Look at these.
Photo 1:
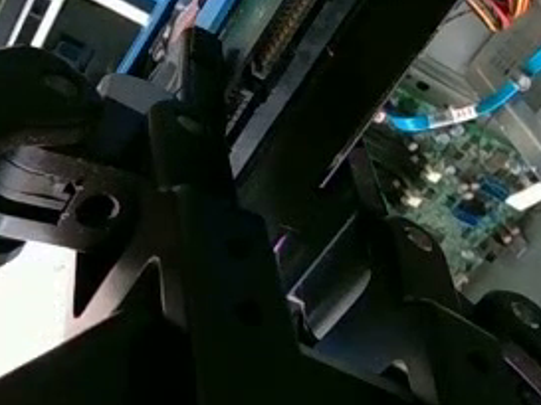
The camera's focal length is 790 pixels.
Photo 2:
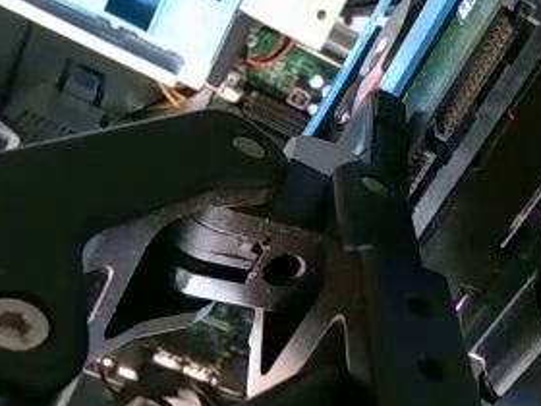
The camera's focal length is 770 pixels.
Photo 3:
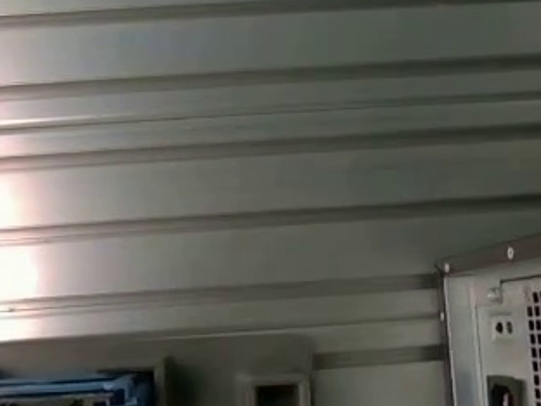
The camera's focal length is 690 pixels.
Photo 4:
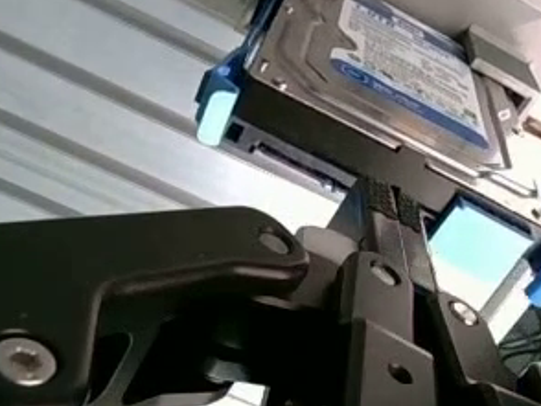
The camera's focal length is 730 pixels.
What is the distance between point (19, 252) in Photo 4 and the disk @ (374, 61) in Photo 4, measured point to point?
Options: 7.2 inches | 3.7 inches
7.2 inches
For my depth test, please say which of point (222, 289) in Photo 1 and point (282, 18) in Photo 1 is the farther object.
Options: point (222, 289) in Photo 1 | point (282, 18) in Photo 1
point (282, 18) in Photo 1
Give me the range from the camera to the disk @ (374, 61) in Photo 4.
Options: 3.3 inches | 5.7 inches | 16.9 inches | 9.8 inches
9.8 inches
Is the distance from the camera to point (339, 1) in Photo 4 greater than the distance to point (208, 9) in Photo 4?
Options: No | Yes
No
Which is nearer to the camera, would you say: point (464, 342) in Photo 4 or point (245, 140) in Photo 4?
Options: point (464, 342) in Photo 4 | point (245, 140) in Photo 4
point (464, 342) in Photo 4
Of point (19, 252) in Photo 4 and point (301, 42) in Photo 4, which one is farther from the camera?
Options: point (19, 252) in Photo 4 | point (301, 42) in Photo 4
point (301, 42) in Photo 4
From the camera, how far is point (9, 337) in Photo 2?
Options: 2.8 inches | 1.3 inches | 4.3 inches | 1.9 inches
2.8 inches
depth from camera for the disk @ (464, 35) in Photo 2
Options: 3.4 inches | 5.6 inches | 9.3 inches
5.6 inches
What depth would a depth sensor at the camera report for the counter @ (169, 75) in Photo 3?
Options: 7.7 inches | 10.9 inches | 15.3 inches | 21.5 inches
15.3 inches
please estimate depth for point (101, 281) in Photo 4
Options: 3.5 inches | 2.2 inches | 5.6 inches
3.5 inches
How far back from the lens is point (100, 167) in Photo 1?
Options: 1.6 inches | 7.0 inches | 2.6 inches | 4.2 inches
4.2 inches
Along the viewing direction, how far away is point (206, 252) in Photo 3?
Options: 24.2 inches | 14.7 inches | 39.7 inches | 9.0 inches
14.7 inches
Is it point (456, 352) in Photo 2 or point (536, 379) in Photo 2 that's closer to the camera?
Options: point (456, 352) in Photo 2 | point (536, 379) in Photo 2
point (456, 352) in Photo 2
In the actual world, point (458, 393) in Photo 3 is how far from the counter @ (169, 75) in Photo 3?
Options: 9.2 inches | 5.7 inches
9.2 inches
